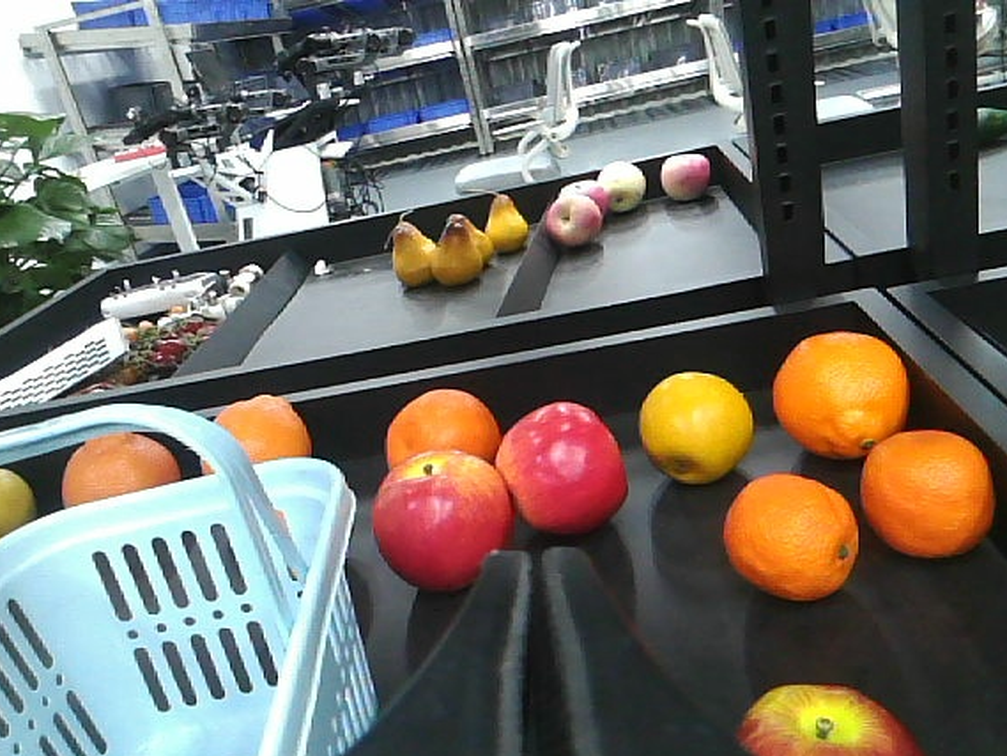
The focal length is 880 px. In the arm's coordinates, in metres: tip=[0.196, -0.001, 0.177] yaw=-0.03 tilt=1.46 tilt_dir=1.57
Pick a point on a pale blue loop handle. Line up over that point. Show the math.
Pale blue loop handle: pixel (39, 438)
Spot straight below the gripper: below the picture
Error right in the picture ≈ -0.189 m
Error up in the picture ≈ 0.182 m
Picture right, in the arm's axes = (cos(yaw), sin(yaw)) = (cos(-0.03), sin(-0.03)) = (1.000, -0.030)
Picture up, in the arm's axes = (-sin(yaw), cos(yaw)) = (0.030, 1.000)
Move = error right × picture right + error up × picture up = -0.189 × (1.000, -0.030) + 0.182 × (0.030, 1.000) = (-0.184, 0.188) m
New position = tip + move = (0.196, -0.001) + (-0.184, 0.188) = (0.012, 0.187) m
Length of the move = √((-0.184)² + 0.188²) = 0.263 m
Already lined up (within 0.02 m)? 0.263 ≥ 0.02, so no
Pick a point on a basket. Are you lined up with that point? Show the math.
Basket: pixel (169, 664)
Spot straight below the gripper: below the picture
Error right in the picture ≈ -0.250 m
Error up in the picture ≈ 0.281 m
Picture right, in the arm's axes = (cos(yaw), sin(yaw)) = (cos(-0.03), sin(-0.03)) = (1.000, -0.030)
Picture up, in the arm's axes = (-sin(yaw), cos(yaw)) = (0.030, 1.000)
Move = error right × picture right + error up × picture up = -0.250 × (1.000, -0.030) + 0.281 × (0.030, 1.000) = (-0.242, 0.289) m
New position = tip + move = (0.196, -0.001) + (-0.242, 0.289) = (-0.046, 0.288) m
Length of the move = √((-0.242)² + 0.289²) = 0.377 m
Lined up (within 0.02 m)? 0.377 ≥ 0.02, so no
